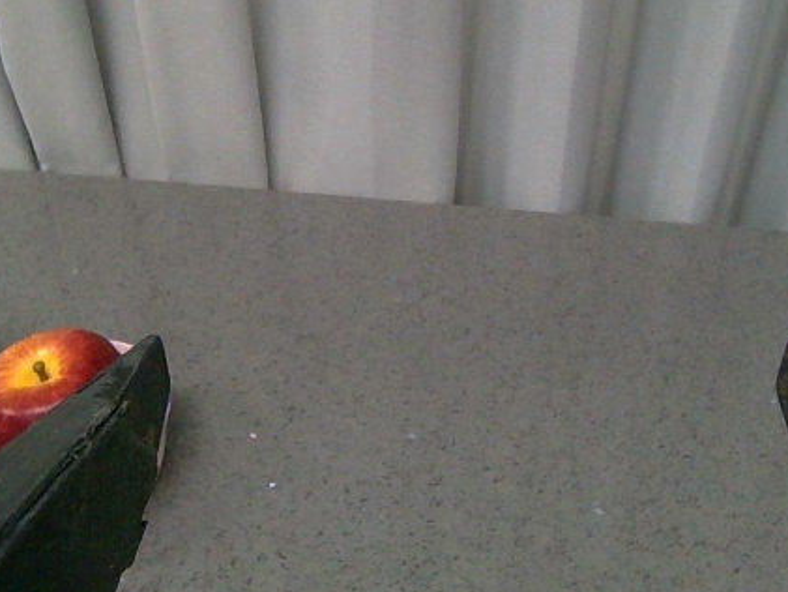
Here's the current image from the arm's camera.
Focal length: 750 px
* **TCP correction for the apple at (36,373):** Left by 7.6 inches and down by 8.0 inches.
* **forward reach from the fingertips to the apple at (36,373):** 8.1 inches.
